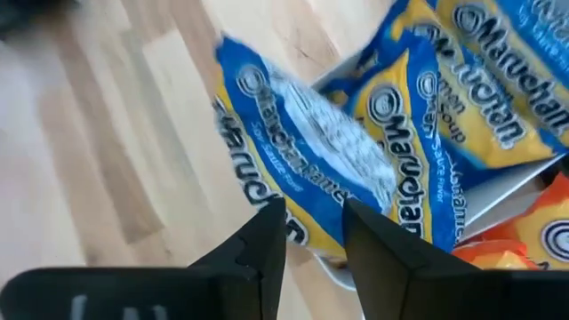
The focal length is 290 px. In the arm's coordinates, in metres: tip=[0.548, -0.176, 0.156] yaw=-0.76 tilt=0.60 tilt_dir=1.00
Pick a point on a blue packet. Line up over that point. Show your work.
Blue packet: pixel (306, 181)
Going straight down, the gripper lands at: (318, 213)
Gap right in the picture ≈ -0.006 m
Gap up in the picture ≈ 0.015 m
Picture right, in the arm's axes = (cos(yaw), sin(yaw)) = (cos(-0.76), sin(-0.76)) = (0.725, -0.689)
Picture up, in the arm's axes = (-sin(yaw), cos(yaw)) = (0.689, 0.725)
Move = gap right * picture right + gap up * picture up = -0.006 * (0.725, -0.689) + 0.015 * (0.689, 0.725) = (0.006, 0.015) m
Target = tip + move = (0.548, -0.176) + (0.006, 0.015) = (0.554, -0.161) m
Distance to move = sqrt(0.006^2 + 0.015^2) = 0.016 m
Lined up already (within 0.02 m)? 0.016 < 0.02, so yes
